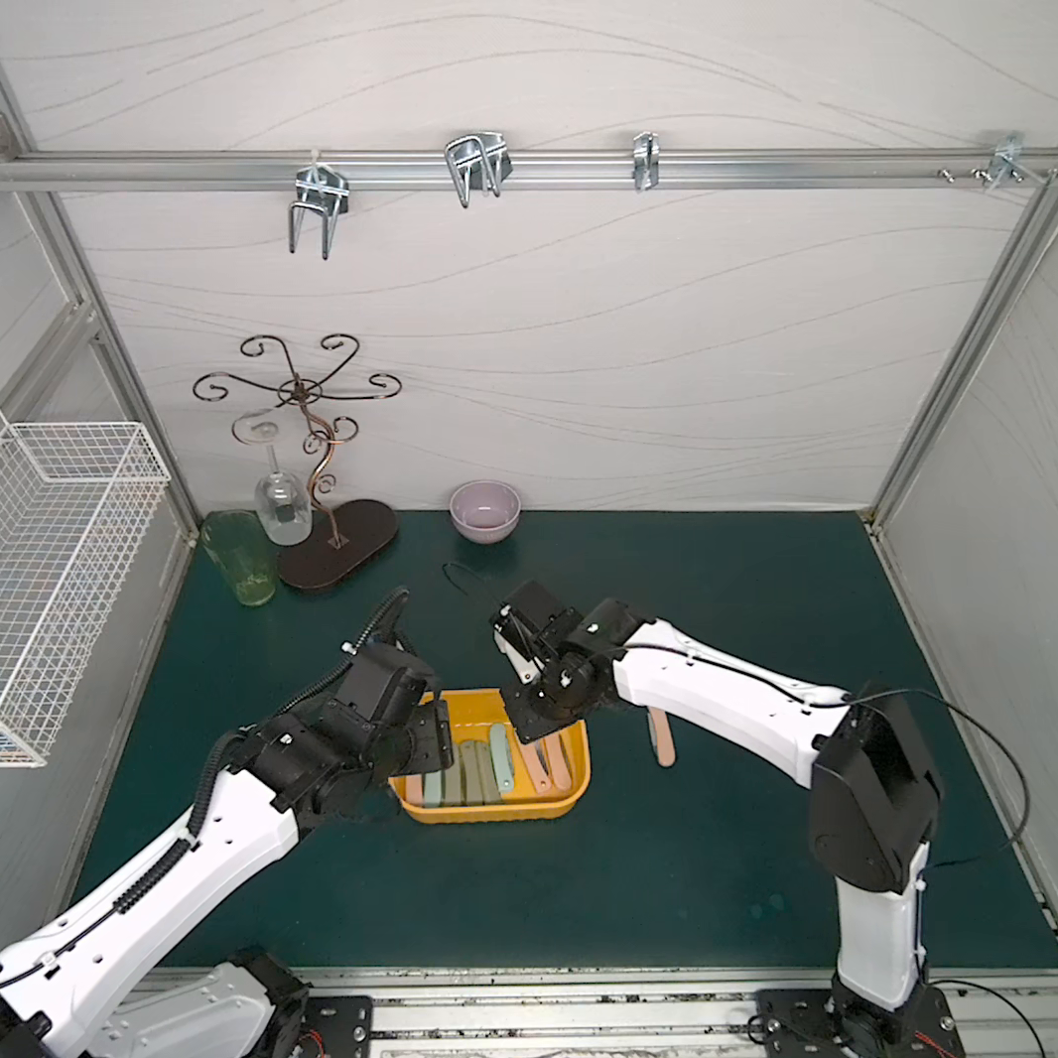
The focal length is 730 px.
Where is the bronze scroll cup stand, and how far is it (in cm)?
(341, 546), 117.9 cm
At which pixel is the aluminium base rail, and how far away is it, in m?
(677, 1023), 0.768 m
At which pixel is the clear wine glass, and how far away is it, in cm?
(292, 522), 94.3 cm
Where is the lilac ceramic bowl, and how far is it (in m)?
(482, 513), 1.208 m
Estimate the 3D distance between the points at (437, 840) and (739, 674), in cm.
49.2
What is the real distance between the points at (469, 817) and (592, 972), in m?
0.220
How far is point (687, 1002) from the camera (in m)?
0.783
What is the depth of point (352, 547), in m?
1.180
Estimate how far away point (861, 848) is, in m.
0.500
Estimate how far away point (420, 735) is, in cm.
70.0
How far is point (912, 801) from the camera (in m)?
0.520
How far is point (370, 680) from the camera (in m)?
0.585
